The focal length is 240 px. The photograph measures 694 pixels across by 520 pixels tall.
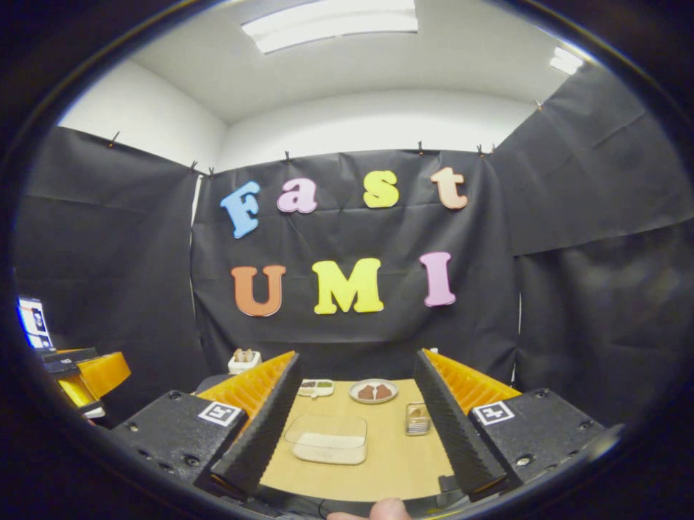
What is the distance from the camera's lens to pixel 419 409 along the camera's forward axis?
1.726 feet

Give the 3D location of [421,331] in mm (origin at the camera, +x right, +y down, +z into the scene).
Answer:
(382, 419, 1091)

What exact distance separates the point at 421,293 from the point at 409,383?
511 millimetres

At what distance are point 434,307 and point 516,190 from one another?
89.5 centimetres

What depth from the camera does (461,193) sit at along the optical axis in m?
1.20

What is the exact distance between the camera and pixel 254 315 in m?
1.16

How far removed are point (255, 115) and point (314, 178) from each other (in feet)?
5.41

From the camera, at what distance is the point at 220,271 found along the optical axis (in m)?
1.16

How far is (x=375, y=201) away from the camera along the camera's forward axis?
124.1 centimetres

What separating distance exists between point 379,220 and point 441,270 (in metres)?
0.45

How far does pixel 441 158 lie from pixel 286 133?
140.0 cm

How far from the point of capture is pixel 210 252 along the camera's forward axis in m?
1.14

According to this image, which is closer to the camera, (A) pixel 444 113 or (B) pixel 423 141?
(B) pixel 423 141

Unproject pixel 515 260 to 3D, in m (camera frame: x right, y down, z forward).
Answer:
(0.929, -0.004, 1.036)

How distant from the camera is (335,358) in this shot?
1105mm

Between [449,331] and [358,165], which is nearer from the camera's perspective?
[449,331]

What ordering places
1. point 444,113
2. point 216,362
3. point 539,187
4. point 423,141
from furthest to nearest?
point 444,113 → point 423,141 → point 216,362 → point 539,187

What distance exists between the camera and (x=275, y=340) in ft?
3.71

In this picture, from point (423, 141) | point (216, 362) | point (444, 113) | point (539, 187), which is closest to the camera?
point (539, 187)

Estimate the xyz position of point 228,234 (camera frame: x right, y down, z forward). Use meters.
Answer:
(-0.682, -0.169, 1.196)

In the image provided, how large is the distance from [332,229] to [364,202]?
0.25 m

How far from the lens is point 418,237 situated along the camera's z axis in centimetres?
118.3

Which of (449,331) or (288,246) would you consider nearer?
(449,331)
